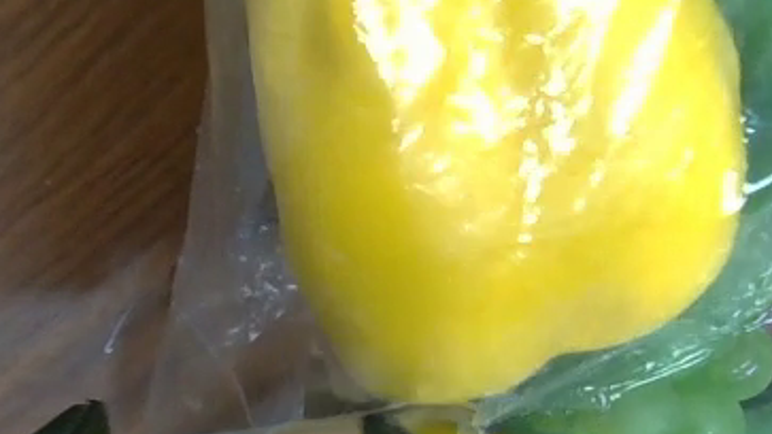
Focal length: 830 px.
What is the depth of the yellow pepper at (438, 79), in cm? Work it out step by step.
True size ~ 6.2 cm
Edges: (260, 107), (729, 36)
Size in pixels = sqrt((729 - 260)**2 + (107 - 36)**2) = 474 px
Distance = focal length * true size / size in pixels = 830 * 6.2 / 474 = 10.9 cm
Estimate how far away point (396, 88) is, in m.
0.098
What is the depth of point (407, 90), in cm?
9.8
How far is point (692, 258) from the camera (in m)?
0.111
